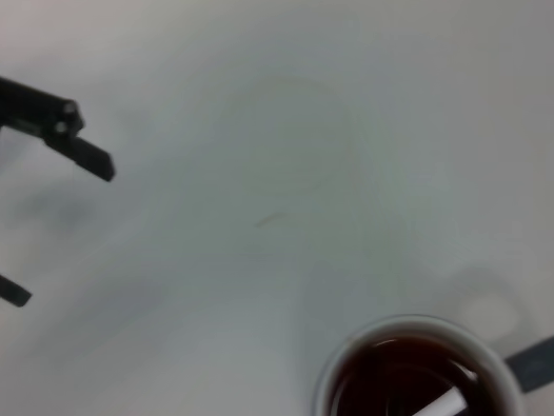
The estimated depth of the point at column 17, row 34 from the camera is 51.7 cm.
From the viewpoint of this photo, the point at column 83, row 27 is 51.0 cm away.
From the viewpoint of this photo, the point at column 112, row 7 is 51.3 cm away.
